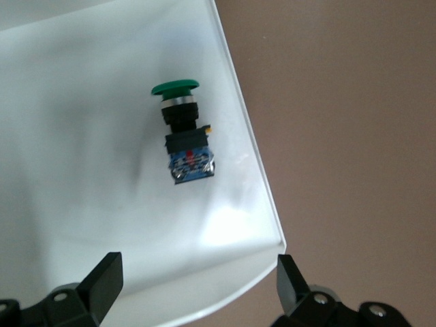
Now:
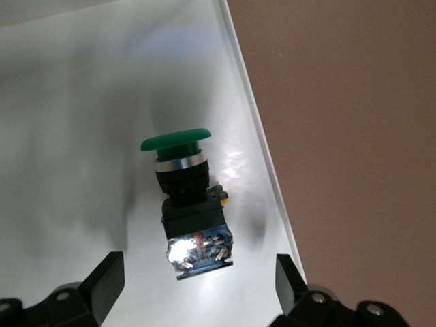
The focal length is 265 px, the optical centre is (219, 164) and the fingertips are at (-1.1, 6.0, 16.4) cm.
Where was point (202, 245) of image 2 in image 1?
[192, 160]
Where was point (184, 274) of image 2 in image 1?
[180, 180]
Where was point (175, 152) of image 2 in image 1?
[174, 93]
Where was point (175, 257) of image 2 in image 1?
[173, 168]
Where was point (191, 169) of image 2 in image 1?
[185, 105]
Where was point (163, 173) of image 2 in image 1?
[166, 108]
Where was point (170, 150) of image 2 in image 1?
[170, 92]
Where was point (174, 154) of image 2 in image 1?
[173, 95]
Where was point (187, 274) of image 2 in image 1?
[181, 181]
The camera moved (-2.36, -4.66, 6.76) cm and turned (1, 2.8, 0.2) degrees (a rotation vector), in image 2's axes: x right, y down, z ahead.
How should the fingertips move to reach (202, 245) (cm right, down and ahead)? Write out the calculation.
In image 1: (192, 160)
Lens distortion: small
Without the rotation = (192, 160) rotated by (-1, -2.8, -0.2) degrees = (179, 165)
Disparity in y = 165 − 245 = -80 px
Pixels from centre = 165 − 164 = 1 px
Depth = (focal length × move down − pixels from centre × move ahead) ÷ disparity = (265 × (-4.66) − 1 × 6.76) ÷ (-80) = (-1234.9 − 6.76) ÷ (-80) = -1241.66 ÷ (-80) = 15.5 cm
Right of the camera = (x − centre x) × depth ÷ focal length = (202 − 219) × 15.5 ÷ 265 = -1.0 cm
Down from the camera = (y − centre y) × depth ÷ focal length = (245 − 164) × 15.5 ÷ 265 = 4.7 cm
Offset = (right, down, depth) − fingertips = (-1.0, 4.7, 15.5) − (-1.1, 6.0, 16.4) = (0.1, -1.3, -0.9) cm
Between the fingers? maybe
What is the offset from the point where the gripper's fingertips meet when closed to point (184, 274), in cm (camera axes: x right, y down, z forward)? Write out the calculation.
In image 1: (180, 180)
Lens distortion: small
Without the rotation = (180, 180) rotated by (-1, -2.8, -0.2) degrees = (167, 185)
Disparity in y = 185 − 274 = -89 px
Pixels from centre = 185 − 164 = 21 px
Depth = (focal length × move down − pixels from centre × move ahead) ÷ disparity = (265 × (-4.66) − 21 × 6.76) ÷ (-89) = (-1234.9 − 141.96) ÷ (-89) = -1376.86 ÷ (-89) = 15.5 cm
Right of the camera = (x − centre x) × depth ÷ focal length = (184 − 219) × 15.5 ÷ 265 = -2.0 cm
Down from the camera = (y − centre y) × depth ÷ focal length = (274 − 164) × 15.5 ÷ 265 = 6.4 cm
Offset = (right, down, depth) − fingertips = (-2.0, 6.4, 15.5) − (-1.1, 6.0, 16.4) = (-0.9, 0.4, -0.9) cm
Between the fingers? yes
